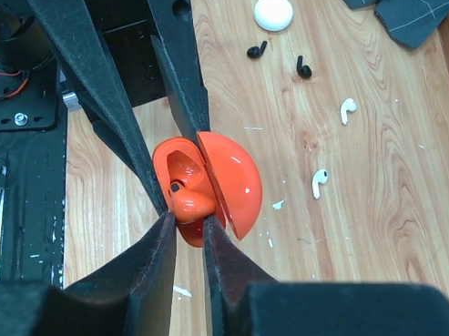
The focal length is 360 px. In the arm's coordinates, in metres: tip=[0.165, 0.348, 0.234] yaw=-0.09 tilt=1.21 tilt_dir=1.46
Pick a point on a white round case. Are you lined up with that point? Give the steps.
White round case: pixel (273, 12)
Spot straight below the gripper: (189, 222)
Error right in the picture ≈ 0.106 m
Error up in the picture ≈ 0.313 m
Picture right, in the arm's axes = (cos(yaw), sin(yaw)) = (cos(-0.09), sin(-0.09)) = (0.996, -0.090)
Picture up, in the arm's axes = (-sin(yaw), cos(yaw)) = (0.090, 0.996)
Move = error right × picture right + error up × picture up = 0.106 × (0.996, -0.090) + 0.313 × (0.090, 0.996) = (0.134, 0.302) m
Goal = tip + move = (0.165, 0.348) + (0.134, 0.302) = (0.299, 0.650) m
Distance to move = √(0.134² + 0.302²) = 0.330 m
Lined up (within 0.02 m)? 0.330 ≥ 0.02, so no
